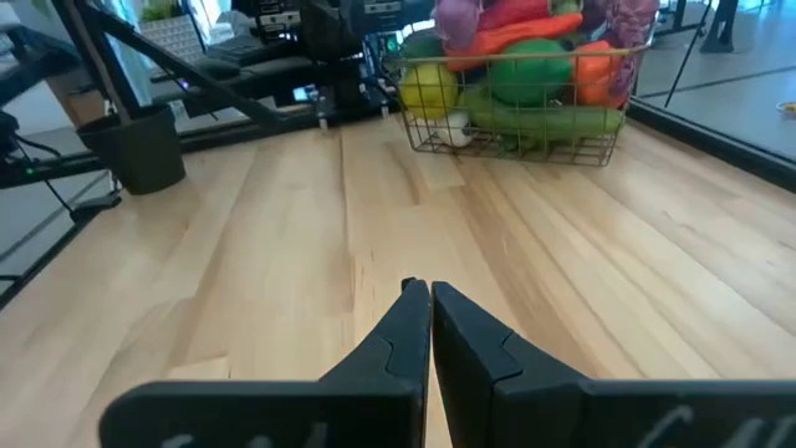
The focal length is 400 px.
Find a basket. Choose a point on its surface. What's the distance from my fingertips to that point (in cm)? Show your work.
Where the fingertips would meet: pixel (434, 296), depth ≈ 10.9 cm
Basket: pixel (560, 130), depth ≈ 43.0 cm
Forward = object depth - fingertip depth = 43.0 - 10.9 = 32.1 cm
Right of the fingertips ≈ 16.6 cm
Down from the fingertips ≈ -12.3 cm
Total distance = sqrt(forward^2 + right^2 + down^2) = sqrt(32.1^2 + 16.6^2 + (-12.3)^2) = 38.2 cm
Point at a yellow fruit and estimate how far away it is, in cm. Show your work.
Pixel: (429, 88)
Opposite edges: (399, 91), (457, 91)
Size in pixels = 457 - 399 = 58 px
Physical size ≈ 6.9 cm
Depth = focal length * physical size / size in pixels = 400 * 6.9 / 58 = 47.6 cm
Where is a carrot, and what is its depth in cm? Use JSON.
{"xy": [542, 29], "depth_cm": 42.5}
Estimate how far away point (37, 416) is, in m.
0.266
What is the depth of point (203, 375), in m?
0.274
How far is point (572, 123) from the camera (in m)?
0.422
